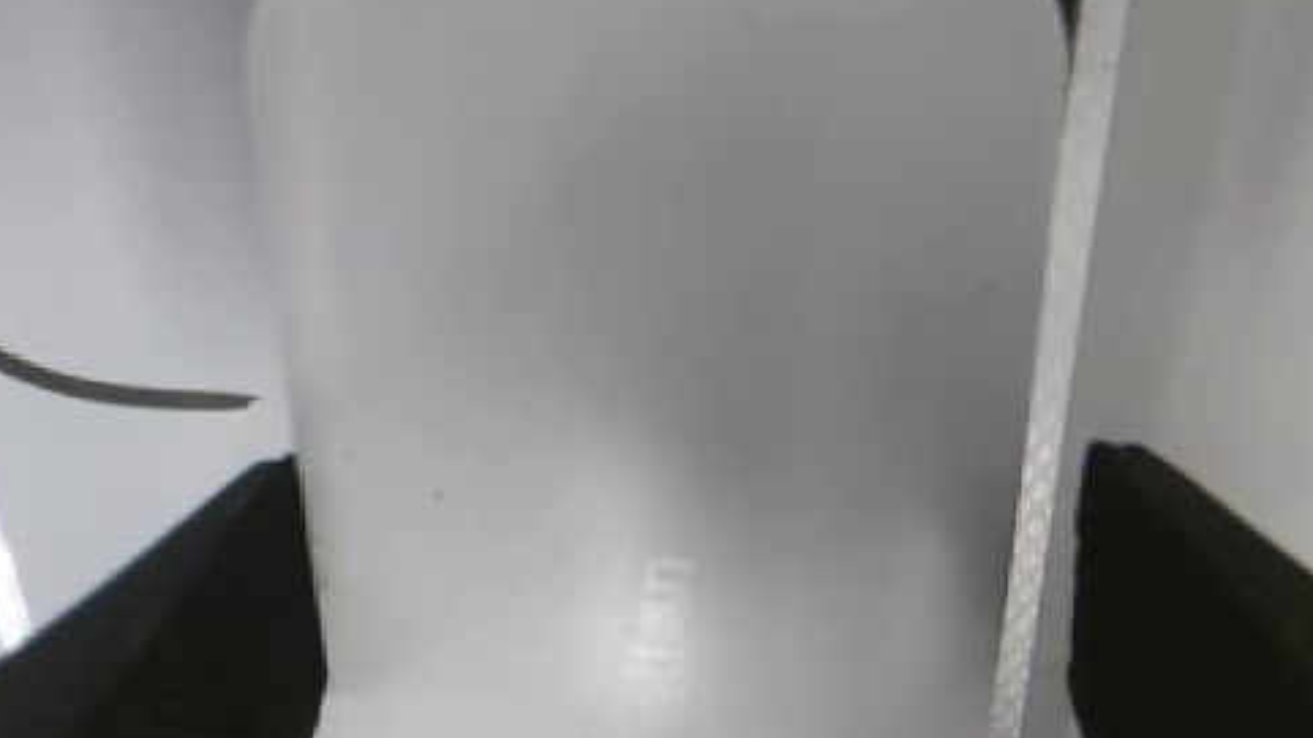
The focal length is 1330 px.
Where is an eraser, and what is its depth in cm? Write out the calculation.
Position in the image: (652, 344)
Opposite edges: (295, 412), (1022, 412)
Apparent size = 1022 - 295 = 727 px
True size: about 6.0 cm
Distance = focal length * true size / apparent size = 1330 * 6.0 / 727 = 11.0 cm
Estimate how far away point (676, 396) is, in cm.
10.8
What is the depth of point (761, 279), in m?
0.105
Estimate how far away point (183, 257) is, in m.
0.141
